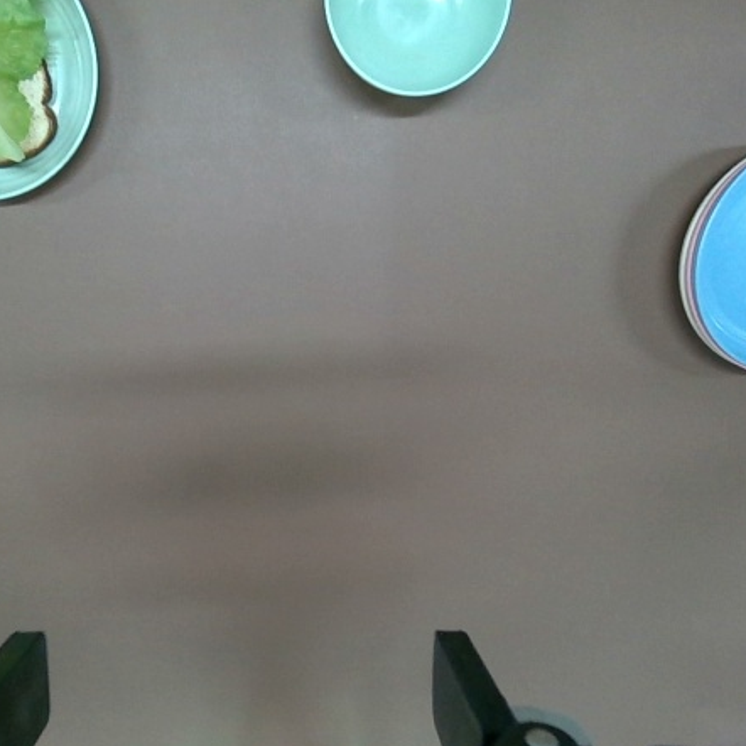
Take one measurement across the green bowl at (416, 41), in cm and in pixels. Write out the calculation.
Real size: about 12.0 cm
Opposite edges: (335, 41), (498, 41)
Size in the image = 498 - 335 = 163 px
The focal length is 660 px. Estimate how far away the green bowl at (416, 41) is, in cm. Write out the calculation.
Distance from the camera = focal length * real size / size in the image = 660 * 12.0 / 163 = 48.6 cm
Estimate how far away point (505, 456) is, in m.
0.61
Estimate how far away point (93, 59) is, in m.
0.50
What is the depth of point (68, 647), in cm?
65.3
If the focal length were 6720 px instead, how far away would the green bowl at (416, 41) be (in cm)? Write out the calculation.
Distance from the camera = focal length * real size / size in the image = 6720 * 12.0 / 163 = 494.7 cm
